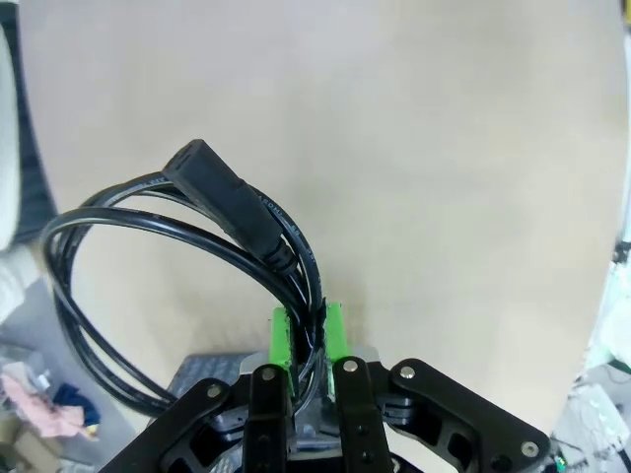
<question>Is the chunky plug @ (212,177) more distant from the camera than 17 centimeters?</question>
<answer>no</answer>
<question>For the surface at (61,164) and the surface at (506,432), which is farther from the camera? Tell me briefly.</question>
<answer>I think the surface at (61,164).</answer>
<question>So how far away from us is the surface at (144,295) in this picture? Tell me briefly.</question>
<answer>Estimated at 34.8 centimeters.</answer>
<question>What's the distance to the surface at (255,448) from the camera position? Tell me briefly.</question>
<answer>The surface at (255,448) sits about 7.5 centimeters away.</answer>
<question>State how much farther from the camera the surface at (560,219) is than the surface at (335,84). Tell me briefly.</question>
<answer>Around 3.9 centimeters, I think.</answer>
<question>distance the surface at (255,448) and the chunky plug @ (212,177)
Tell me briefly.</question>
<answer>About 7.6 centimeters, straight-line.</answer>
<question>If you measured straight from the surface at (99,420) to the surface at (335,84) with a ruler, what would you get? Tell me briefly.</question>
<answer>Looks like 260.6 centimeters.</answer>
